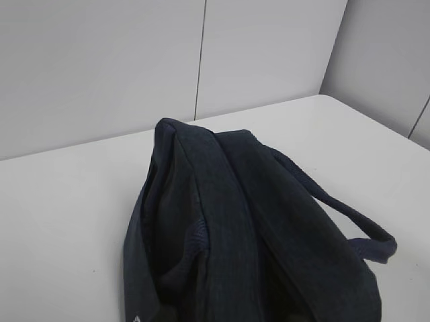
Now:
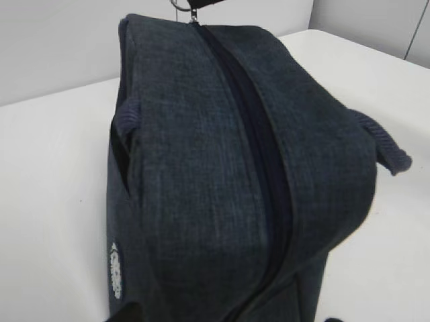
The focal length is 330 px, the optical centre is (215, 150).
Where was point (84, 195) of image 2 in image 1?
[98, 256]
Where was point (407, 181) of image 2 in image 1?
[401, 274]
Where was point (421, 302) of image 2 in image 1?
out of view
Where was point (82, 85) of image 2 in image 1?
[104, 135]
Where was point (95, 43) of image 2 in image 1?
[122, 99]
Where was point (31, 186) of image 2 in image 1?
[49, 242]
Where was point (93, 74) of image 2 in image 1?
[115, 126]
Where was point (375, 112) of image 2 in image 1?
[376, 194]
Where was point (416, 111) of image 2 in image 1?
[416, 197]
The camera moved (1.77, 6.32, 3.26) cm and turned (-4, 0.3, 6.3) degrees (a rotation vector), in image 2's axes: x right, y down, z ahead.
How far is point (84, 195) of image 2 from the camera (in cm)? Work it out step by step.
Match in image 1: (98, 256)
Lens distortion: small
Without the rotation = (98, 256) rotated by (4, -0.3, -6.3) degrees = (109, 243)
Shift in y = 243 − 195 = 48 px
Pixels from centre = 243 − 150 = 93 px
Depth = (focal length × move down − pixels from centre × move ahead) ÷ shift = (330 × 6.32 − 93 × 3.26) ÷ 48 = (2085.6 − 303.18) ÷ 48 = 1782.42 ÷ 48 = 37.1 cm
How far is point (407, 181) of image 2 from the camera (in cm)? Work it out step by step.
Match in image 1: (401, 274)
Lens distortion: small
Without the rotation = (401, 274) rotated by (4, -0.3, -6.3) degrees = (406, 228)
Shift in y = 228 − 181 = 47 px
Pixels from centre = 228 − 150 = 78 px
Depth = (focal length × move down − pixels from centre × move ahead) ÷ shift = (330 × 6.32 − 78 × 3.26) ÷ 47 = (2085.6 − 254.28) ÷ 47 = 1831.32 ÷ 47 = 39.0 cm
